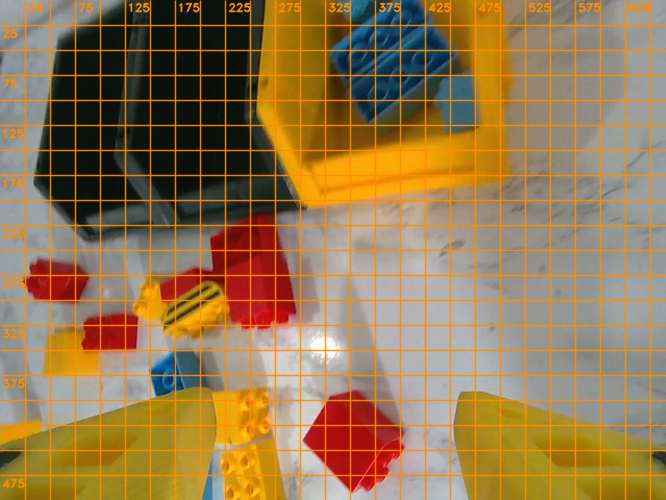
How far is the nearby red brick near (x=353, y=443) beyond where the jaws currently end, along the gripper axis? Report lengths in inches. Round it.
3

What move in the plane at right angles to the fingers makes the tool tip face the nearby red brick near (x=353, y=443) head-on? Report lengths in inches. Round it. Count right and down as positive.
[+0, +4]

